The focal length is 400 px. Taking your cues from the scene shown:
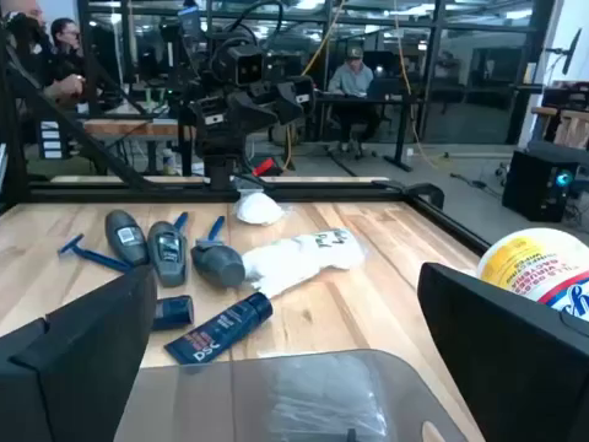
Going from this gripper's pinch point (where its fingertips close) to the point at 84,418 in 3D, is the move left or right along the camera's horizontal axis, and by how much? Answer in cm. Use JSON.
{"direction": "left", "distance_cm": 3.8}

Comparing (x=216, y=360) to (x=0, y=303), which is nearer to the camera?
(x=216, y=360)

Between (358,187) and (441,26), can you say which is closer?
(358,187)

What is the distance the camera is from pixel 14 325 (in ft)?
1.189

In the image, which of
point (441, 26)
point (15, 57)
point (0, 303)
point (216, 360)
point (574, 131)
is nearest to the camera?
point (216, 360)

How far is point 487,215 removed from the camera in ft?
11.184

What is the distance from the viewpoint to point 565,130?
391.8cm

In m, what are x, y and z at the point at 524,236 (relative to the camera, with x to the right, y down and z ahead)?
(0.214, 0.014, 0.391)

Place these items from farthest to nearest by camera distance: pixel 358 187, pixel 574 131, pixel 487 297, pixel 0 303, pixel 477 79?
pixel 477 79, pixel 574 131, pixel 358 187, pixel 0 303, pixel 487 297

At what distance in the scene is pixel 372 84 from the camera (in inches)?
165.02

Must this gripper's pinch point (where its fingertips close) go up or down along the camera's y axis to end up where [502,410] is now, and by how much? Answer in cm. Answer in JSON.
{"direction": "down", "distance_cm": 1.9}

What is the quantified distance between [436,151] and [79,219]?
16.646ft

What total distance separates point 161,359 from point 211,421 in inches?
3.25

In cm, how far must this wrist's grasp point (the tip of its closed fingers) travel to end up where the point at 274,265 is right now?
36.9

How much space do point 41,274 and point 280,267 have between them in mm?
290

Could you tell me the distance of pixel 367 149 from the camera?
4.968 metres

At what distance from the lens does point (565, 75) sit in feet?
14.805

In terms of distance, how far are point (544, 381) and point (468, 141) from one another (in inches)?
218.50

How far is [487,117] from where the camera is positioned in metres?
5.020

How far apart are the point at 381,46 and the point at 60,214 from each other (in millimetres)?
4310

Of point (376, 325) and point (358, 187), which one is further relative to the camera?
point (358, 187)

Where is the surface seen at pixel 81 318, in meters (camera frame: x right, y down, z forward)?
(-0.039, 0.018, 0.070)

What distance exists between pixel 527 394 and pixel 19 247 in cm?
60.8

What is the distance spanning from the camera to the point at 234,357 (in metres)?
0.351

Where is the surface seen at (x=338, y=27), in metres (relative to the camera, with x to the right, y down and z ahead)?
(0.438, -1.980, 4.115)

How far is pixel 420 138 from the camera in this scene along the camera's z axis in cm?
497.8

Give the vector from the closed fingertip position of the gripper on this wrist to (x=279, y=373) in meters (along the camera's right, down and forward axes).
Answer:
(-0.014, 0.111, 0.228)
